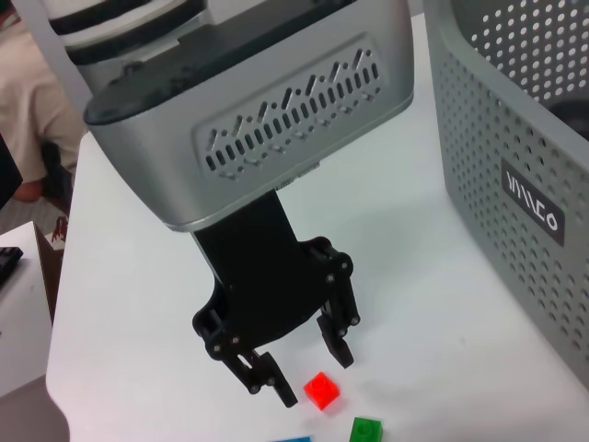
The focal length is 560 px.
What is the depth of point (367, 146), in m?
0.52
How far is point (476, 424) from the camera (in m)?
0.31
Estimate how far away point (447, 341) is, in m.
0.35
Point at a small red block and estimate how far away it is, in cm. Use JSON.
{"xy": [319, 389], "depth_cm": 34.2}
